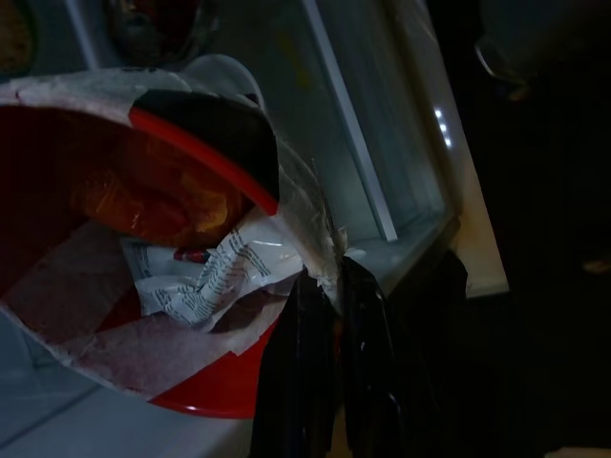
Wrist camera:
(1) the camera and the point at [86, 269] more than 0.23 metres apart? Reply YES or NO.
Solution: NO.
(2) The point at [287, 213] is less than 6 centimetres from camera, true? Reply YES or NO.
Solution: NO.
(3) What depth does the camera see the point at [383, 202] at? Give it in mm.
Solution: 445 millimetres.
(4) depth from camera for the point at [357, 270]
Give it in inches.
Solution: 3.5 inches.
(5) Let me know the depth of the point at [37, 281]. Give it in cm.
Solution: 12.3 centimetres.
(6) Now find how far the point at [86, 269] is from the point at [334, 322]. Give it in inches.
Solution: 4.0 inches.
